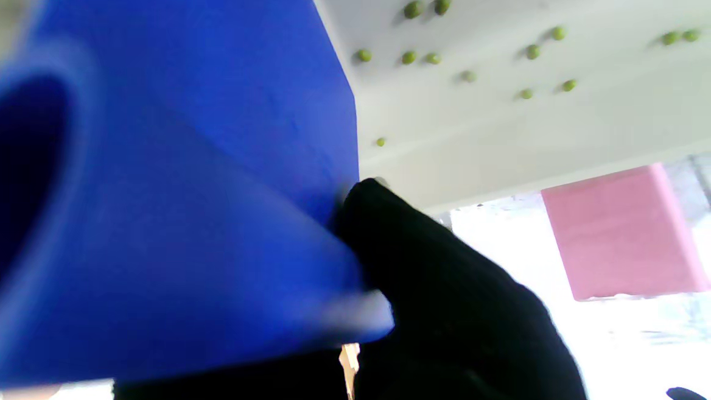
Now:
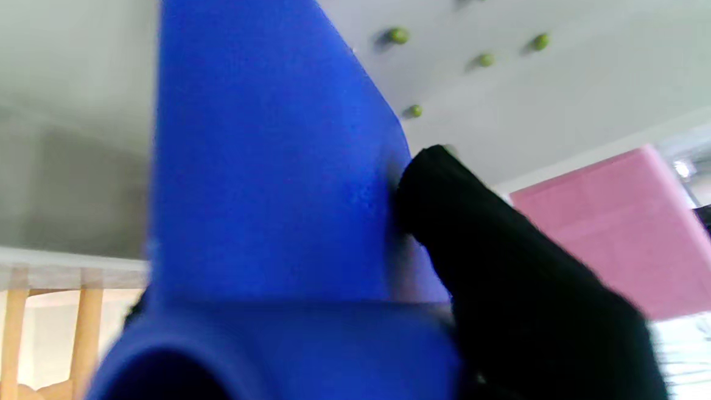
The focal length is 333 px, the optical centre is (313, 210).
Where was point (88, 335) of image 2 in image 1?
hidden
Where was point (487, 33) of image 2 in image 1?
[536, 79]
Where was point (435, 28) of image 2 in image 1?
[499, 76]
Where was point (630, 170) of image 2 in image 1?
[639, 183]
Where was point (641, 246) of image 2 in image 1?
[639, 242]
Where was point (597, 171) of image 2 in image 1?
[613, 182]
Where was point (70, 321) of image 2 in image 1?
hidden
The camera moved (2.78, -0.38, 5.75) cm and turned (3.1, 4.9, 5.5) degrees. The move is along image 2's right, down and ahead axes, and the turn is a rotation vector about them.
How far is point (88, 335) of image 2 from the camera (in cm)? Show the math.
Same point in image 1: hidden, so can't triangulate
Depth ≈ 28.8 cm
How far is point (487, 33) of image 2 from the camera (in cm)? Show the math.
Same point in image 1: (536, 79)
Lens distortion: small
With the camera's turn undone = (536, 79) rotated by (-3.1, -4.9, -5.5) degrees = (481, 87)
Shift in y = 87 − 33 = 54 px
Pixels from centre = 87 − 210 = -123 px
Depth = (focal length × move down − pixels from centre × move ahead) / shift = (333 × (-0.38) − (-123) × 5.75) / 54 = (-126.54 − (-707.25)) / 54 = 580.71 / 54 = 10.8 cm
